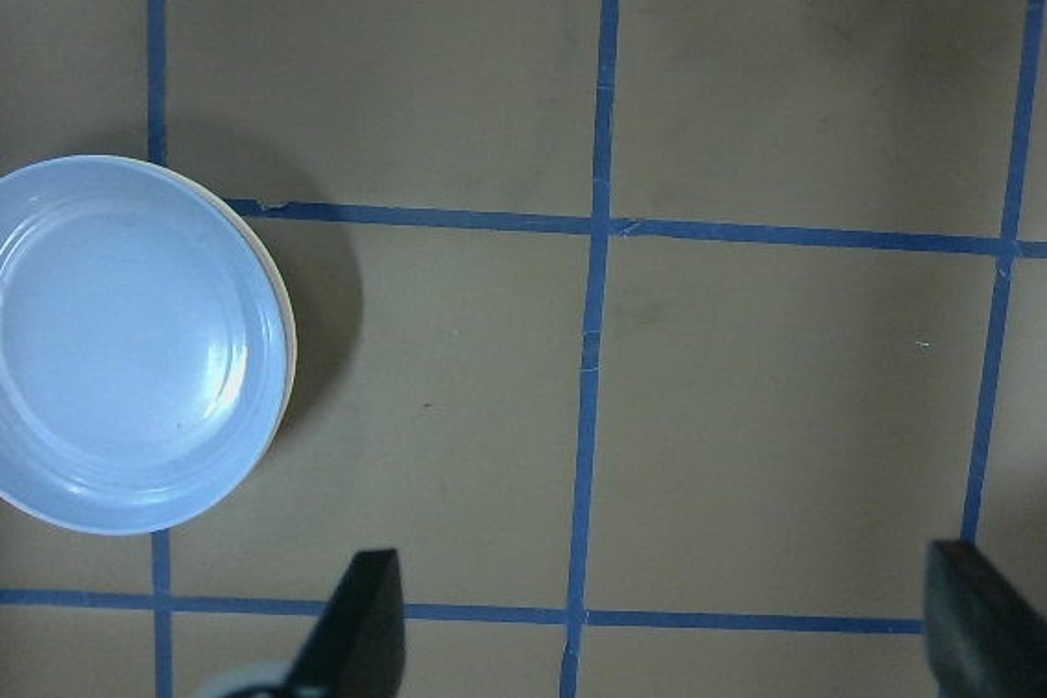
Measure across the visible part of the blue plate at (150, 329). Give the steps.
True size ≈ 19.8 cm
Opposite edges: (147, 165), (147, 530)
Apparent size = 530 − 165 = 365 px
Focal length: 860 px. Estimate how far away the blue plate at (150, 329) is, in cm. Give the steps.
Distance from the camera = focal length × true size / apparent size = 860 × 19.8 / 365 = 46.7 cm
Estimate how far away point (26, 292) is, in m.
0.47
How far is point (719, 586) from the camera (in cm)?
52.1
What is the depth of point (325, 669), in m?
0.11
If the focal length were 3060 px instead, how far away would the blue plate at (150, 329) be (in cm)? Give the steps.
Distance from the camera = focal length × true size / apparent size = 3060 × 19.8 / 365 = 166.0 cm
